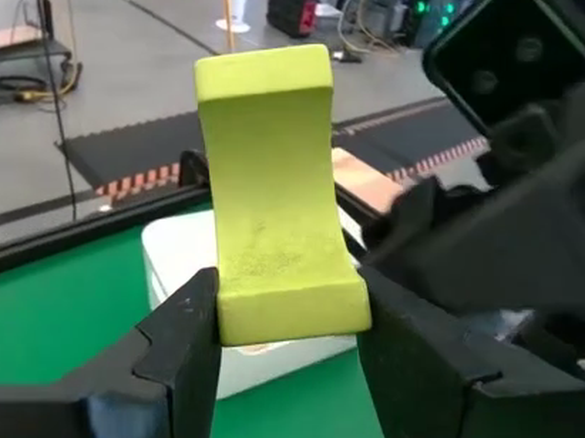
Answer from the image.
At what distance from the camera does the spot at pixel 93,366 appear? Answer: 2.4 in.
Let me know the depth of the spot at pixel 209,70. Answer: 3.9 in.
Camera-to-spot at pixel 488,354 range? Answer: 2.7 in.
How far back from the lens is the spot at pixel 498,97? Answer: 6.6 in.
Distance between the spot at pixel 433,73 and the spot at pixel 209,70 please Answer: 4.1 in.
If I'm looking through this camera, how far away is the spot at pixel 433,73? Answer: 6.9 in.
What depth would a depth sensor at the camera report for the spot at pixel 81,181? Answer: 73.9 in.
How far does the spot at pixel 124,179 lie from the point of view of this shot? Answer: 75.5 in.
